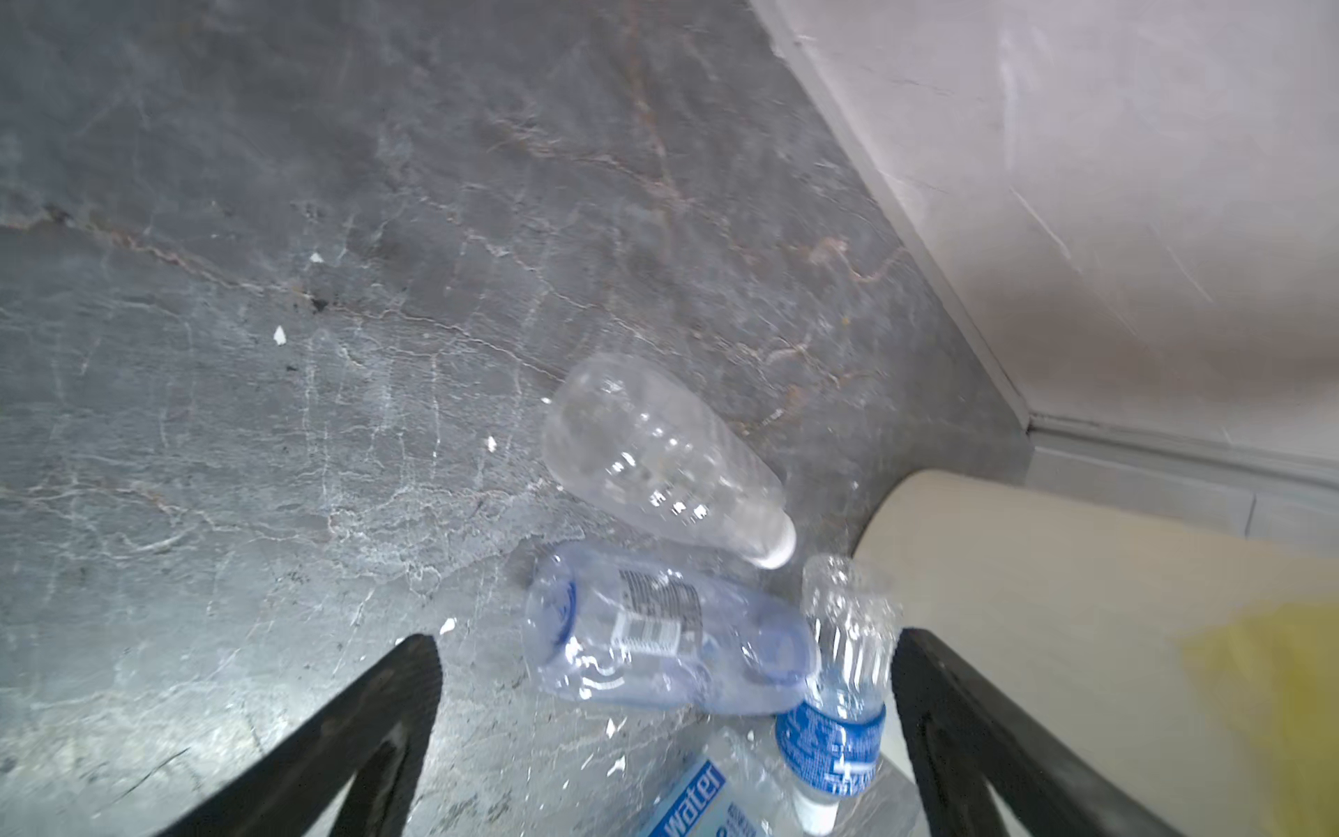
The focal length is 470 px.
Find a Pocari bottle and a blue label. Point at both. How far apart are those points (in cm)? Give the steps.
Pocari bottle: at (639, 632), depth ≈ 17.4 cm
Blue label: at (830, 748), depth ≈ 28.1 cm
Gap in the image plane ≈ 15.8 cm
Depth gap = 28.1 - 17.4 = 10.7 cm
Straight-line distance = √(gap in the image plane² + depth gap²) = √(15.8² + 10.7²) = 19.1 cm
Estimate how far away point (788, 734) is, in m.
0.30
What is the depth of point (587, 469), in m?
0.21
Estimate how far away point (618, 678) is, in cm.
17.6
